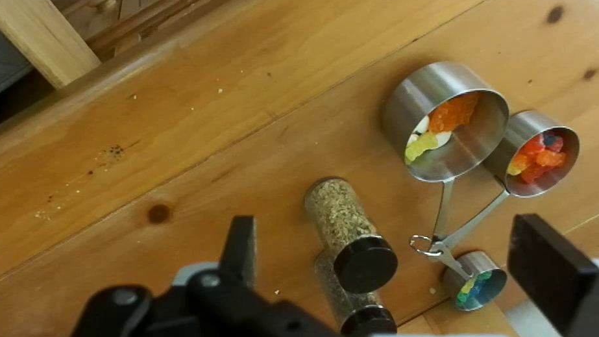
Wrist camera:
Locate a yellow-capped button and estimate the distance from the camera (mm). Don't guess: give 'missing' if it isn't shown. missing
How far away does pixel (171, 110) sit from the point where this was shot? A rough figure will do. Roughly 324 millimeters.
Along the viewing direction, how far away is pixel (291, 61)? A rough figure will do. Roughly 328 millimeters.
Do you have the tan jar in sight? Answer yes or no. Yes.
